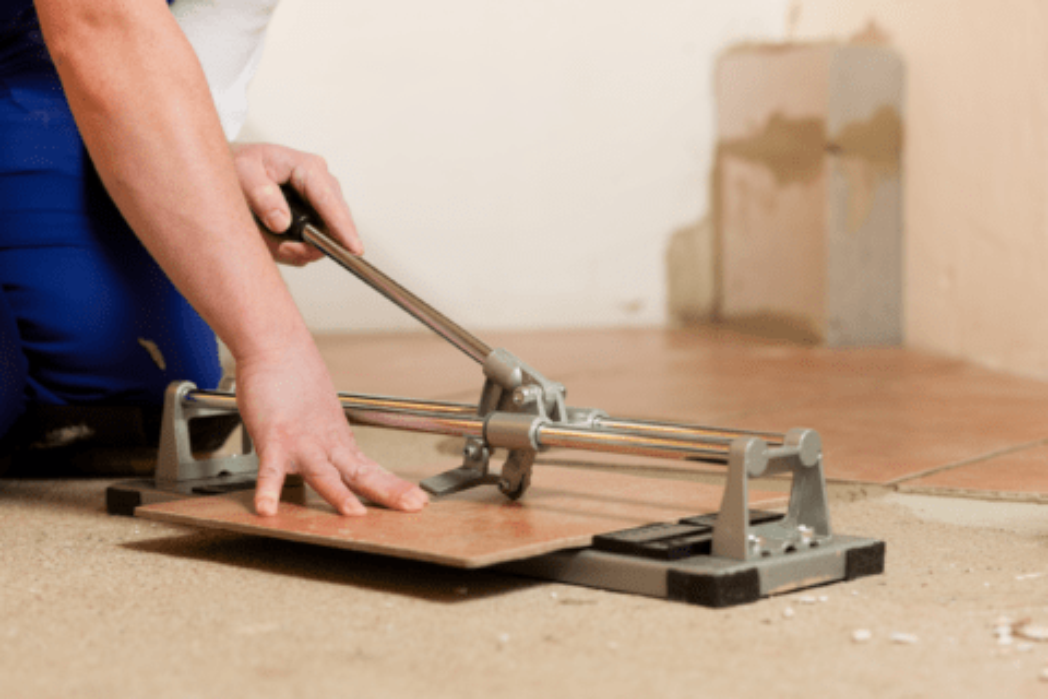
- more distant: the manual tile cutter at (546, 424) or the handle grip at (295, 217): handle grip
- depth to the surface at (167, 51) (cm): 161
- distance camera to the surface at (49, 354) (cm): 193
